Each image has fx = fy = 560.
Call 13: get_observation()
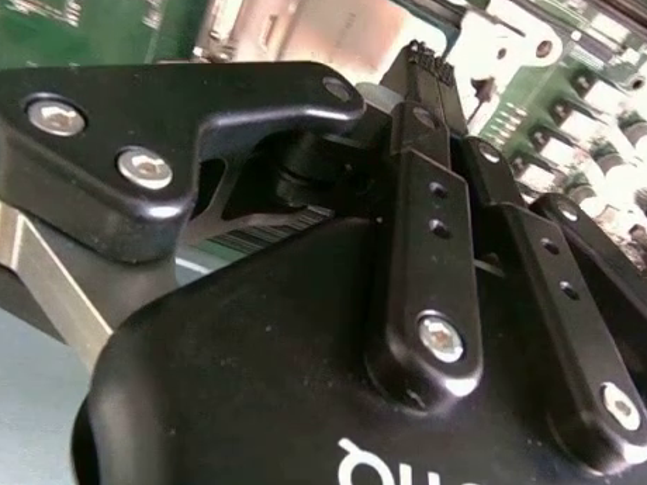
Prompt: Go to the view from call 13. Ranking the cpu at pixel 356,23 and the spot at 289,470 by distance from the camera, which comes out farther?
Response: the cpu at pixel 356,23

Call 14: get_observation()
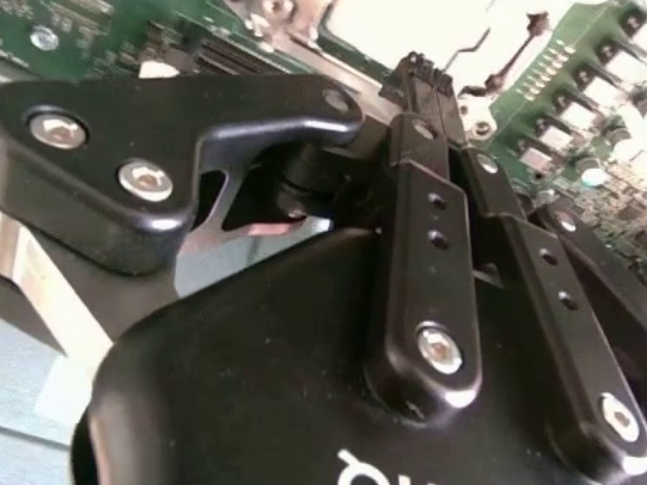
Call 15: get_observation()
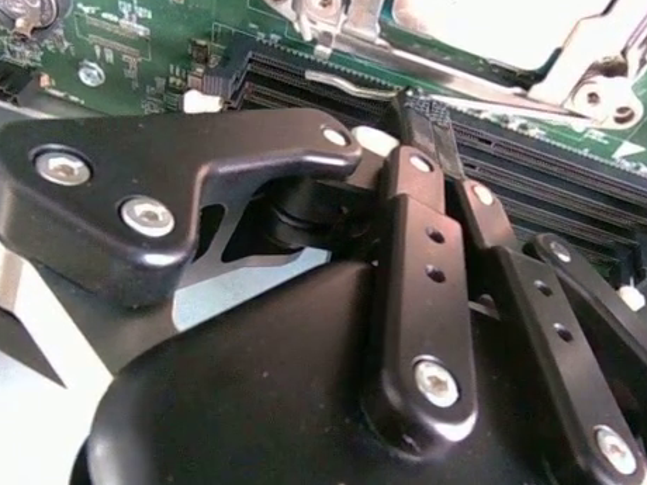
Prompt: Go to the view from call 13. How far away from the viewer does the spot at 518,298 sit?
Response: 9.8 centimetres

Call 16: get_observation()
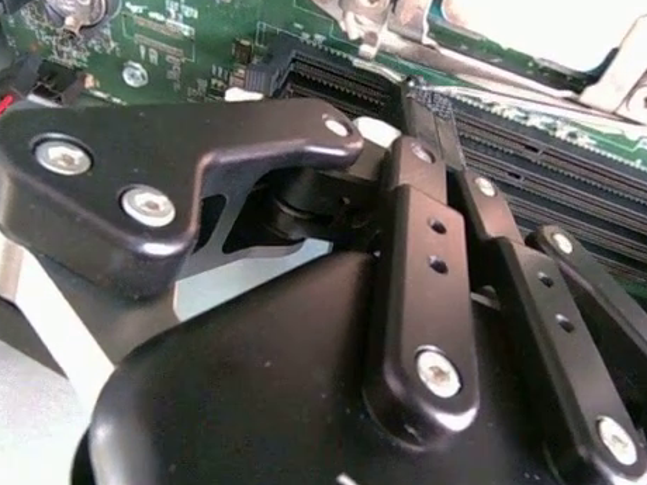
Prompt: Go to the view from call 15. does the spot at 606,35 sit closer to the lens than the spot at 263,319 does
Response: no

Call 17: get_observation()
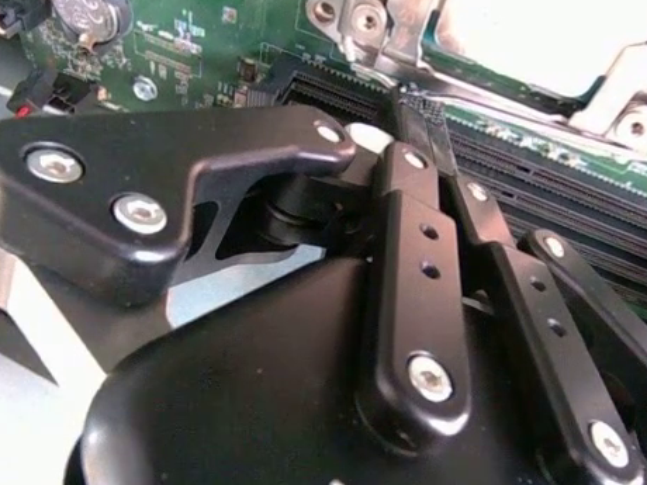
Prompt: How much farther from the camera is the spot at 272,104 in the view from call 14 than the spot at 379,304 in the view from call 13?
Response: 3.3 centimetres

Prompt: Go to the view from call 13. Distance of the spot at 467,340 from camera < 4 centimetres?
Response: no

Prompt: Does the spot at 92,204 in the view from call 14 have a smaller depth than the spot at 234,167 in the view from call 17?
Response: yes

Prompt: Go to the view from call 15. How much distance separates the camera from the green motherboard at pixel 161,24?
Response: 14.3 centimetres

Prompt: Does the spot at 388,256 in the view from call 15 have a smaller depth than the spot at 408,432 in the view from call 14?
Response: no

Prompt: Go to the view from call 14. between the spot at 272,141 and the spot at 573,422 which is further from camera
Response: the spot at 272,141

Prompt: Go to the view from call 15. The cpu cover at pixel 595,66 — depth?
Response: 12.9 centimetres

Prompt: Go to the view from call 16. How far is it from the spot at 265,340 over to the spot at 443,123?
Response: 8.5 centimetres

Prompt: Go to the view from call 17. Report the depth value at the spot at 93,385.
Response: 7.6 centimetres

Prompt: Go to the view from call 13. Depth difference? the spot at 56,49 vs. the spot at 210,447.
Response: 8.6 centimetres

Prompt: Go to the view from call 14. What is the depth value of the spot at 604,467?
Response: 7.3 centimetres

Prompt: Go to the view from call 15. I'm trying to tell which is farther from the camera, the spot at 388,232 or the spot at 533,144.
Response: the spot at 533,144

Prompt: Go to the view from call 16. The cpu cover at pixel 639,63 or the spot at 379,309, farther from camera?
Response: the cpu cover at pixel 639,63

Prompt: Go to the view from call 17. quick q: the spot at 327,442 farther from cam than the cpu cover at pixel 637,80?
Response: no

